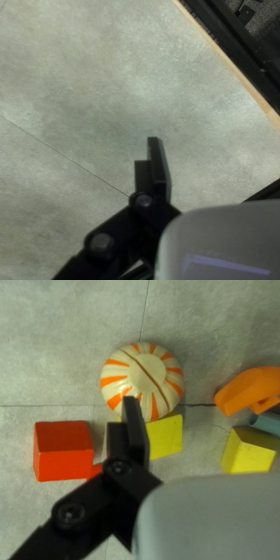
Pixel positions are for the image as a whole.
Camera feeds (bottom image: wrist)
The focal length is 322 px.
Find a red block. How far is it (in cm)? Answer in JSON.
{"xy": [63, 451], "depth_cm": 22.1}
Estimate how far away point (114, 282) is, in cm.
21.6
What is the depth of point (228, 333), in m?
0.25
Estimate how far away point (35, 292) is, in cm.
20.6
